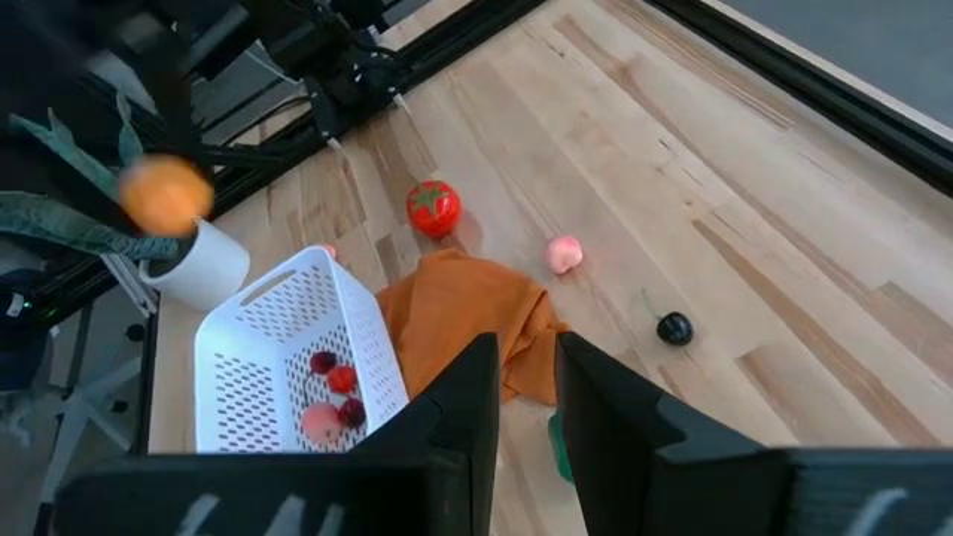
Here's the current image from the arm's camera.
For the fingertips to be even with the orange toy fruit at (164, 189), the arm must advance 15.8 centimeters.
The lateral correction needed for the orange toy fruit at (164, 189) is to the left.
